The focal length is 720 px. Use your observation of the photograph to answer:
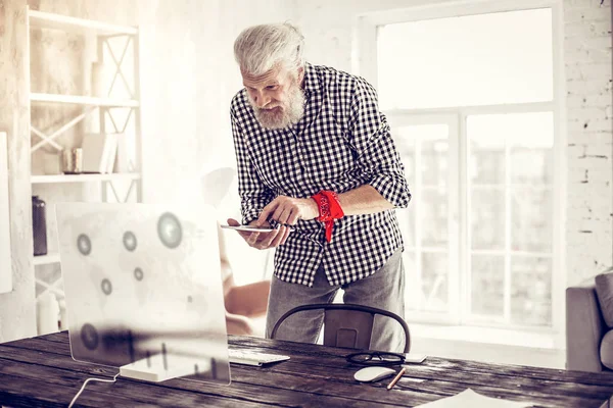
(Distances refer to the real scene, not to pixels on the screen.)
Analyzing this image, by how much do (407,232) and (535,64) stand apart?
1478mm

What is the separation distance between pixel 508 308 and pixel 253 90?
3382 millimetres

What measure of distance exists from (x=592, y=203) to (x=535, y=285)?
0.75 meters

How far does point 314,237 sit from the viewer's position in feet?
7.54

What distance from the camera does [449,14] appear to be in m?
5.04

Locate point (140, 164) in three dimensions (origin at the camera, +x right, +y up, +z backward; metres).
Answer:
(-0.90, 0.21, -3.93)

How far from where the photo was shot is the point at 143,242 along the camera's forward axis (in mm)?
1422

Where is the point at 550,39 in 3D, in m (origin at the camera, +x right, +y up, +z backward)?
(1.62, 1.10, -4.80)

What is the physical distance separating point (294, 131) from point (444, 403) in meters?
1.19

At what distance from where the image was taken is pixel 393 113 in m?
5.32

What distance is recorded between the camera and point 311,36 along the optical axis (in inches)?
214

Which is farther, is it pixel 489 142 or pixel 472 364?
pixel 489 142

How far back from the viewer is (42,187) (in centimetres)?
369

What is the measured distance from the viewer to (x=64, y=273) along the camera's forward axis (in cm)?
159

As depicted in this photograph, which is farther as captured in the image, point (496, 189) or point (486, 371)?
point (496, 189)

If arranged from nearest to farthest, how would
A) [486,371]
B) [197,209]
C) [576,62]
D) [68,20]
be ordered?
1. [197,209]
2. [486,371]
3. [68,20]
4. [576,62]

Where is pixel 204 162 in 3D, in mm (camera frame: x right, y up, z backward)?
(-659, 268, -4688)

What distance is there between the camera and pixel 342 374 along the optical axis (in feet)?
5.27

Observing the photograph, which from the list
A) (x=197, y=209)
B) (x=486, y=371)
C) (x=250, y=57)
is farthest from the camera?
(x=250, y=57)

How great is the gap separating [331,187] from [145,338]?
3.20 ft

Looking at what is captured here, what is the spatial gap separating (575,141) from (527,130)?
1.55 feet

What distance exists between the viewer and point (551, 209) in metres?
4.82

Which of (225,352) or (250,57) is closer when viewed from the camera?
(225,352)
